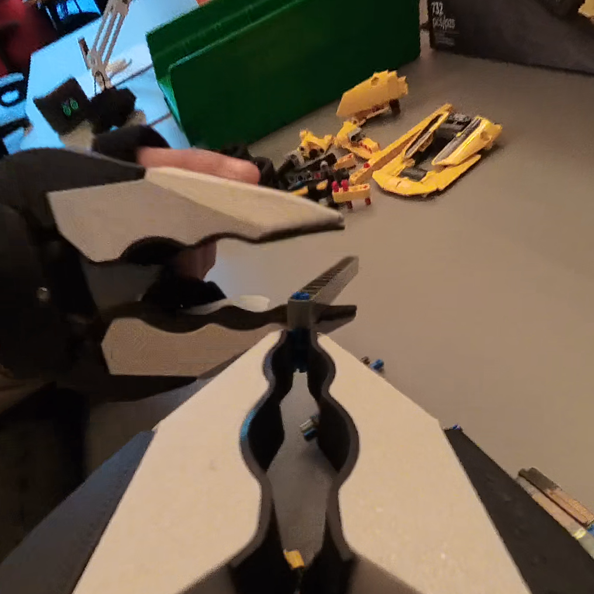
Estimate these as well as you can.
What's the range from the camera to pixel column 110, row 548? Around 0.066 metres.
How far into the scene is pixel column 252, row 413, counting from the camera? The camera is 0.096 metres from pixel column 252, row 413.
How far into the scene is pixel column 4, row 530, counting from the camera? Its depth is about 0.247 metres.
